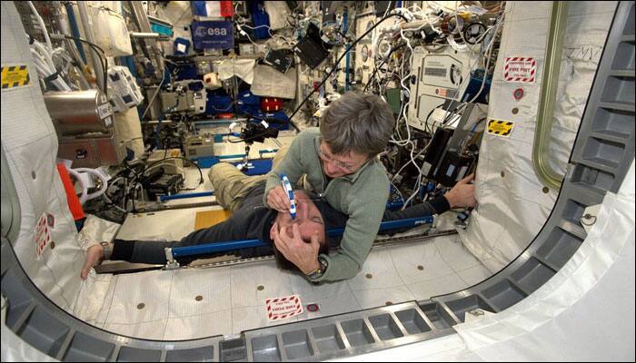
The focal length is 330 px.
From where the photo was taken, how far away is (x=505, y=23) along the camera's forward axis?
142cm

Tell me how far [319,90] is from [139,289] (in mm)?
3958

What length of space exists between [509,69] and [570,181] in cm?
55

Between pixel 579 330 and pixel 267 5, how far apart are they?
7.18 m

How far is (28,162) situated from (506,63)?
1.77 metres

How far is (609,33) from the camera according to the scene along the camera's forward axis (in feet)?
2.99

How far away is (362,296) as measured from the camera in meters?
1.47

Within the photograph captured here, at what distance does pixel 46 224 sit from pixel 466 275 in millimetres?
1714

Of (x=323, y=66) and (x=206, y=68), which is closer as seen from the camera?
(x=323, y=66)

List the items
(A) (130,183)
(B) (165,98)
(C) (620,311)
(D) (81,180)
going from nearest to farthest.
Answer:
(C) (620,311) < (D) (81,180) < (A) (130,183) < (B) (165,98)

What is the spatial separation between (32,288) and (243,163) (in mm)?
2905

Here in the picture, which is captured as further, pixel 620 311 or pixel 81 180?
pixel 81 180

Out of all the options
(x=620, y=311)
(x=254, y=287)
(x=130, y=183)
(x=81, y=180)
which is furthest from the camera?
(x=130, y=183)

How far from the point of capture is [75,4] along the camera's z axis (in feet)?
9.18

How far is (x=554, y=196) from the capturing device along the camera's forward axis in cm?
132

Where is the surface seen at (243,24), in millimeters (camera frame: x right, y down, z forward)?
(-1426, -3019, 6430)

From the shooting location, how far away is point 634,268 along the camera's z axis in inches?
30.6

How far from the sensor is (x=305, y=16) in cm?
537

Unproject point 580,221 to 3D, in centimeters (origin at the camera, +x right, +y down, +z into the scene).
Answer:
(91, 14, 115)

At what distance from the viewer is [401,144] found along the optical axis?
8.65ft

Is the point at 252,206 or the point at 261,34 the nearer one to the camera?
the point at 252,206

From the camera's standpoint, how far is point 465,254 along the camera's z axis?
1744mm

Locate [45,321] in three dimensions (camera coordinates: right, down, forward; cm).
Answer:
(-78, 40, 95)
